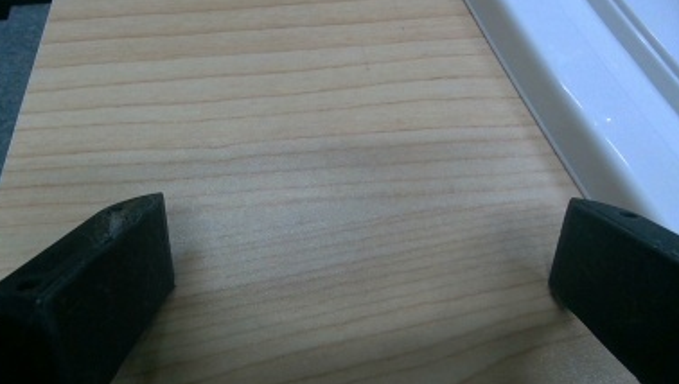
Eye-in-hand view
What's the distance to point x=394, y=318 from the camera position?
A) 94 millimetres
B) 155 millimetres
A)
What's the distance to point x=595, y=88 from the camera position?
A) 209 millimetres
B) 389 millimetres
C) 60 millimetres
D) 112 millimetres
D)
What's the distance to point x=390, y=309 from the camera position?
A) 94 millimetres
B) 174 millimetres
A)
